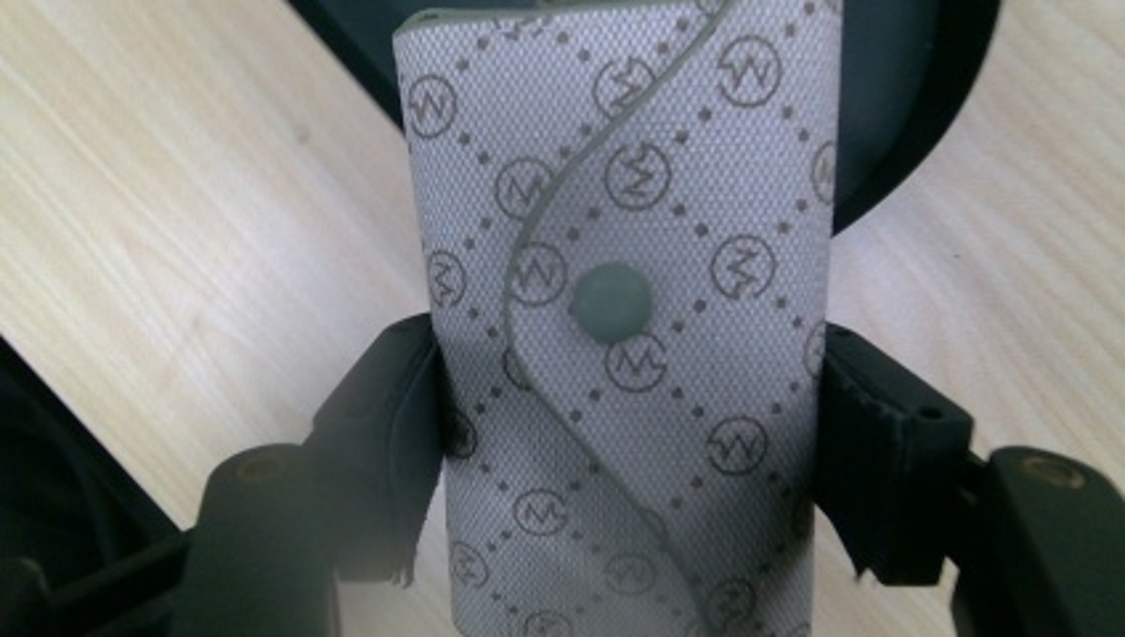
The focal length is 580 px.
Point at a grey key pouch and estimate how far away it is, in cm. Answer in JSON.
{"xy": [624, 319], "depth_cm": 7.2}
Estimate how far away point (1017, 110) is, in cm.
16.4
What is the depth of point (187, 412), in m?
0.22
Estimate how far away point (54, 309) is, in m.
0.22
